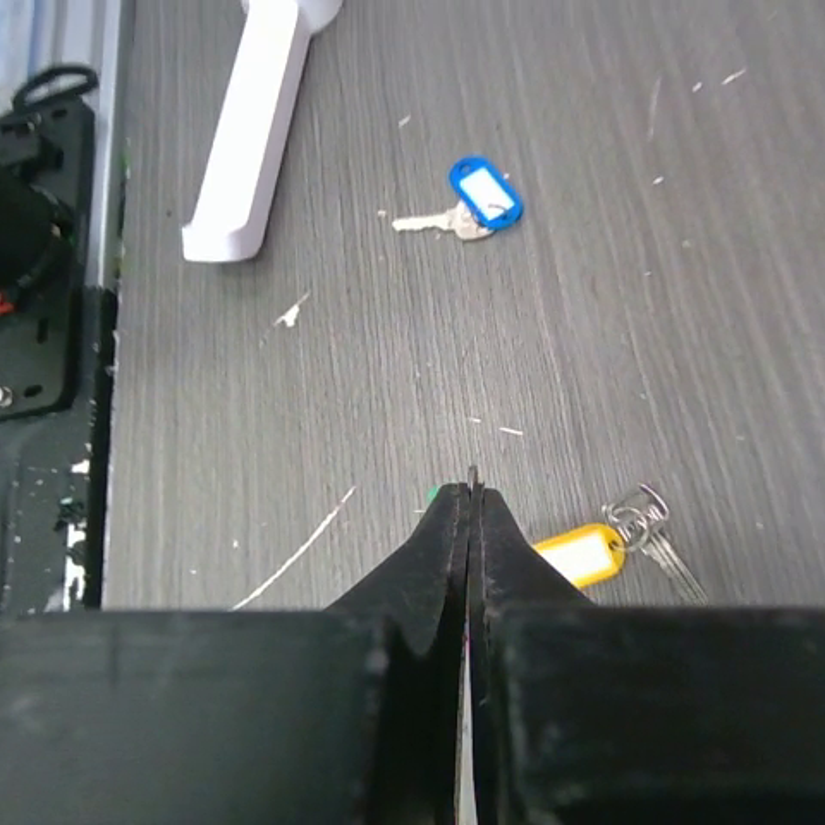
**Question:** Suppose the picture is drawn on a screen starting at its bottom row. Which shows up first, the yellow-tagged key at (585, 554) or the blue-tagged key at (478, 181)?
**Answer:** The yellow-tagged key

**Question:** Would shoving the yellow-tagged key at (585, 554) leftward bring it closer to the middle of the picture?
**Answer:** Yes

